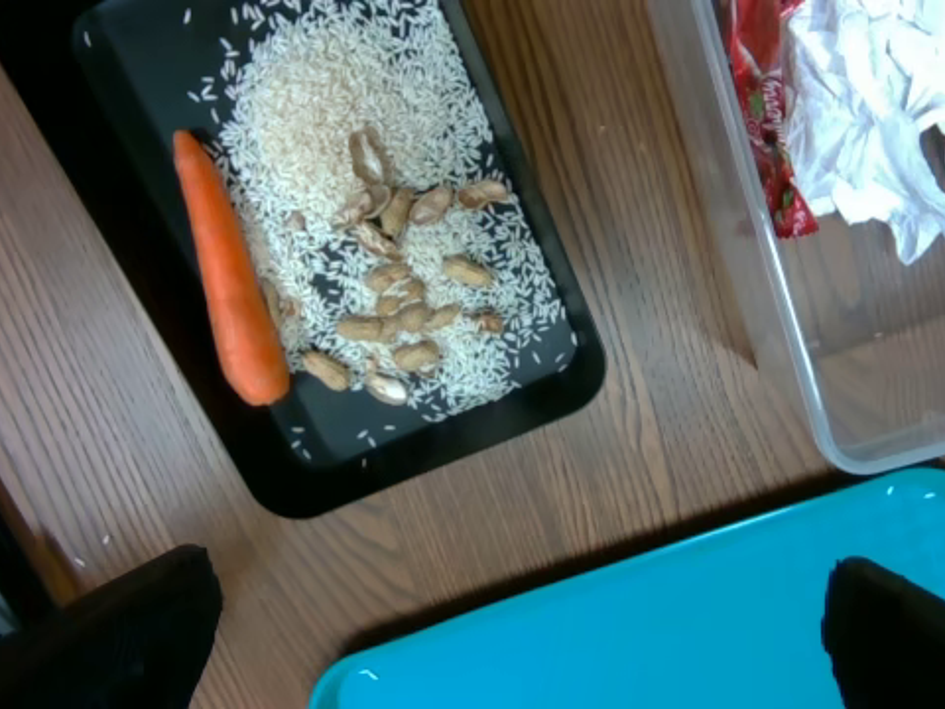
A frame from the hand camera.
Measured along the approach axis, the fingertips are short of the rice located at (x=353, y=67) by 25.5 centimeters.
Your fingertips get to the shallow black tray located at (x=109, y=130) if you move the hand 19.7 centimeters to the left, 3.6 centimeters up and 24.5 centimeters forward.
In the end effector frame, the vertical misalignment between the approach axis and the red wrapper is 6.4 centimeters up.
From the end effector fingertips to the carrot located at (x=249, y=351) it is 25.4 centimeters.
Looking down the gripper's axis, the fingertips are behind the red wrapper by 22.8 centimeters.
With respect to the fingers, the rice located at (x=353, y=67) is located on the left.
